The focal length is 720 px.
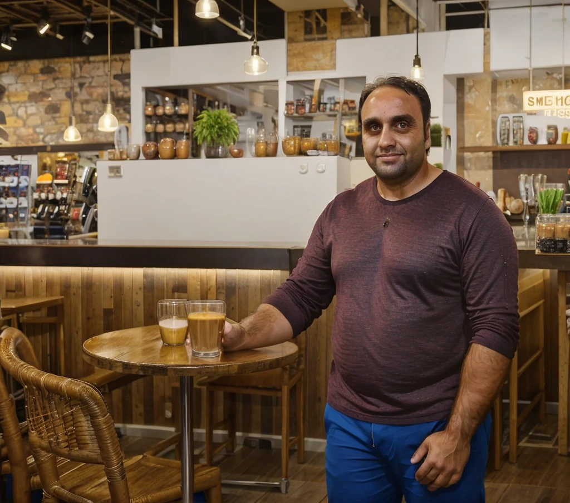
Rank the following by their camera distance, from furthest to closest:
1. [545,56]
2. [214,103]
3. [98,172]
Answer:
[214,103]
[545,56]
[98,172]

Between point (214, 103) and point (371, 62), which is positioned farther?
point (214, 103)

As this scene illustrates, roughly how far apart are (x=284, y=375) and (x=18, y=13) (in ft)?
27.9

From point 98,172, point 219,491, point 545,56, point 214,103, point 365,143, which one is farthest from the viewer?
point 214,103

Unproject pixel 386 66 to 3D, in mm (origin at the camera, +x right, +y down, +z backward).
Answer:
(1238, -2268, -8766)

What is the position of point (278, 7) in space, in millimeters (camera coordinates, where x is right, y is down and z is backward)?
(-101, -3550, -10406)

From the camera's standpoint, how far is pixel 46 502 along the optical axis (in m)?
2.21

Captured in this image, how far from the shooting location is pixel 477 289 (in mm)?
1583

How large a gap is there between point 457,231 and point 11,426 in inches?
58.2

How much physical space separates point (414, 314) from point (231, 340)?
62cm

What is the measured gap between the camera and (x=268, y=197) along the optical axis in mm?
6184

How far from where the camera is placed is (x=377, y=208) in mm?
1771

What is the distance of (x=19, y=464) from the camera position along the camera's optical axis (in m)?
2.24

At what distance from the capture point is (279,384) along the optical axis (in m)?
3.49

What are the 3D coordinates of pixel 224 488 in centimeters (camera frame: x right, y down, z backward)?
(-31, 120, -363)

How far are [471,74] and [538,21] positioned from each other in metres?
0.98

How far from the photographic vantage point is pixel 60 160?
1170cm

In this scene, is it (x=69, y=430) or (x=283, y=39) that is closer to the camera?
(x=69, y=430)

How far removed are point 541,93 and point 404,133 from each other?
20.0 ft

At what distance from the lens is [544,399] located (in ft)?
15.3

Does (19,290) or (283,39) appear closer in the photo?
(19,290)

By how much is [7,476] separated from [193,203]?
3550 mm

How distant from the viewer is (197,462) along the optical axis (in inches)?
156
